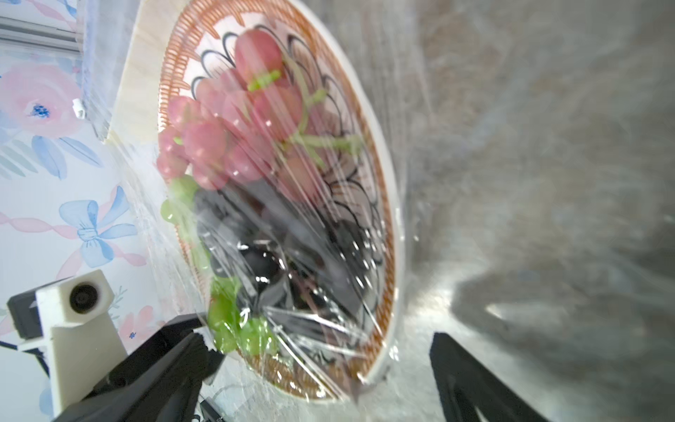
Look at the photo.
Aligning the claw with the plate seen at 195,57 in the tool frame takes three inches to the left and four inches up.
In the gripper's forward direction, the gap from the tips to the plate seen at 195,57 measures five inches.
